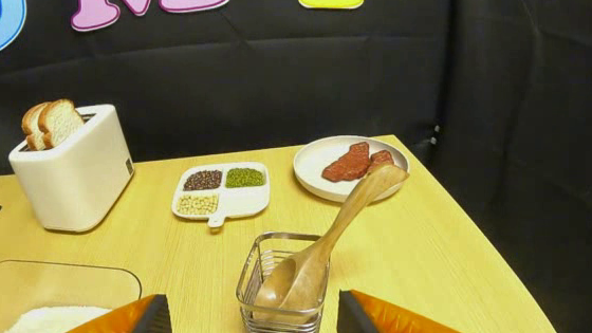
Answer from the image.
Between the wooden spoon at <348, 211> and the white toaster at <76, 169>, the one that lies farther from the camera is the white toaster.
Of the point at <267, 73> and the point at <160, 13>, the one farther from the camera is the point at <267, 73>.
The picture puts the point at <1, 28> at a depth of 48 cm.
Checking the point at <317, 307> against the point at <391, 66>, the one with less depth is the point at <317, 307>.
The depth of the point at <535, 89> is 65 cm.
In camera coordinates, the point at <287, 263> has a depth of 31 cm.
